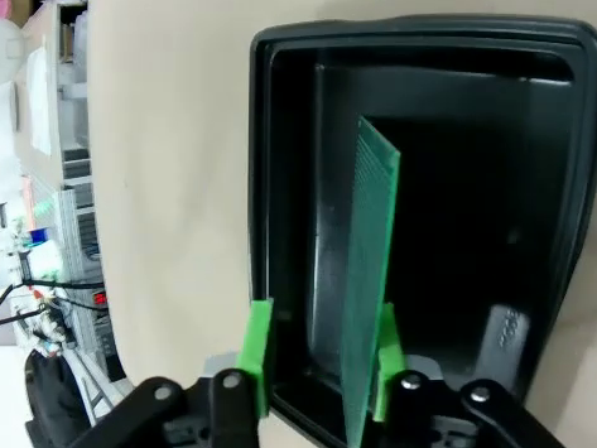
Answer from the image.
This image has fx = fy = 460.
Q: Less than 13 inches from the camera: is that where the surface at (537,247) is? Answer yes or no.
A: yes
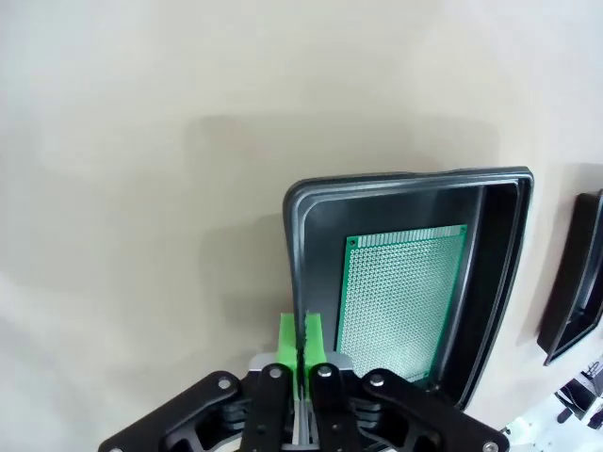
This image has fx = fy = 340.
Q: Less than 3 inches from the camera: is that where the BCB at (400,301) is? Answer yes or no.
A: no
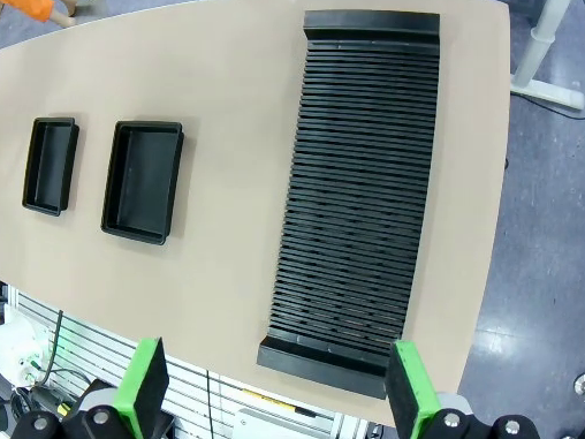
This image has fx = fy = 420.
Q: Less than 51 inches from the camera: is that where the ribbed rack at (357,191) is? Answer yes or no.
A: yes
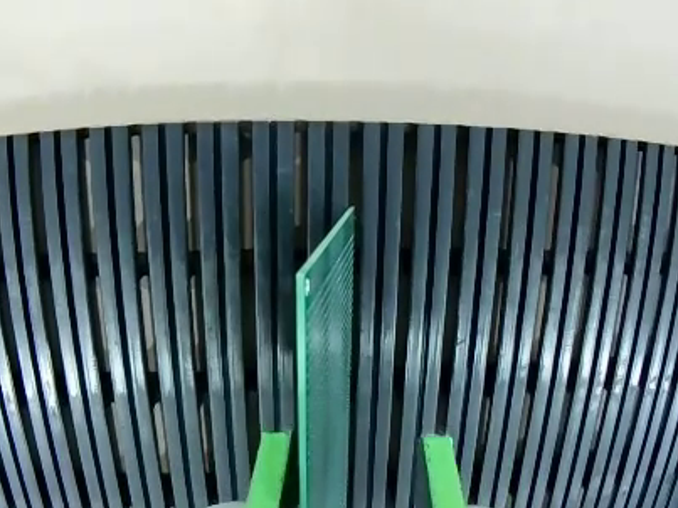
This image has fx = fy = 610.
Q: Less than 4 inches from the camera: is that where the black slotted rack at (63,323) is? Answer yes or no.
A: no
